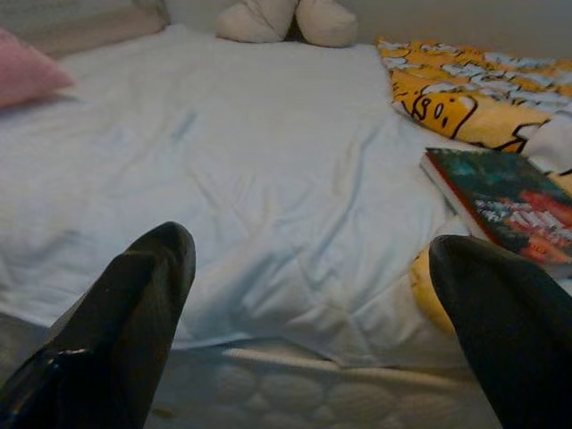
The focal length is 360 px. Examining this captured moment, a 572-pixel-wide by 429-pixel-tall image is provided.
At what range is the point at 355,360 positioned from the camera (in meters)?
0.338

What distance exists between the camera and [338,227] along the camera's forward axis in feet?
1.207

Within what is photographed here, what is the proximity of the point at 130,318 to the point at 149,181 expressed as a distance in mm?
381

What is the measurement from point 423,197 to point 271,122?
0.277m

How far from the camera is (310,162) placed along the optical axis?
1.568ft

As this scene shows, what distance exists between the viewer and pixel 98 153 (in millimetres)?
462

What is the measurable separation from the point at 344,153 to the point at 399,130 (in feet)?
0.455

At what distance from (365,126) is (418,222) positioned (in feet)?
0.874

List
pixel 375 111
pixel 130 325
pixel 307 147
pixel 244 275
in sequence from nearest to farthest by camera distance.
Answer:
1. pixel 130 325
2. pixel 244 275
3. pixel 307 147
4. pixel 375 111

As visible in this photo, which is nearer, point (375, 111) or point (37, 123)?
point (37, 123)

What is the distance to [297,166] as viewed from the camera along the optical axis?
466 millimetres

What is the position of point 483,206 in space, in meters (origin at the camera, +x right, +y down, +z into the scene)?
(0.198, -0.004, 0.365)

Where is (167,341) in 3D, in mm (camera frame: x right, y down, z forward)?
(-26, 29, 80)

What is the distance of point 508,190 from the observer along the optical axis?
0.393 m

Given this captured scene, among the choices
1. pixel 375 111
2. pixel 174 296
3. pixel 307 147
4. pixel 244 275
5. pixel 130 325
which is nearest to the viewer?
pixel 130 325

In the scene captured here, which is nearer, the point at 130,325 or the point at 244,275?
the point at 130,325

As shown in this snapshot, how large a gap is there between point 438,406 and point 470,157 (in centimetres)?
28.5

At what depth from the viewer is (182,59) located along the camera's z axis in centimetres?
90.6

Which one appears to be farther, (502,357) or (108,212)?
(108,212)

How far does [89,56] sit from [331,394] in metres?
0.922

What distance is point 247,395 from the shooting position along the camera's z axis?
0.374 metres

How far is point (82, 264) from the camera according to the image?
0.343 metres

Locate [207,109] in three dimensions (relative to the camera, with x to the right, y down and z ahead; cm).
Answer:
(-13.2, -17.1, 61.1)
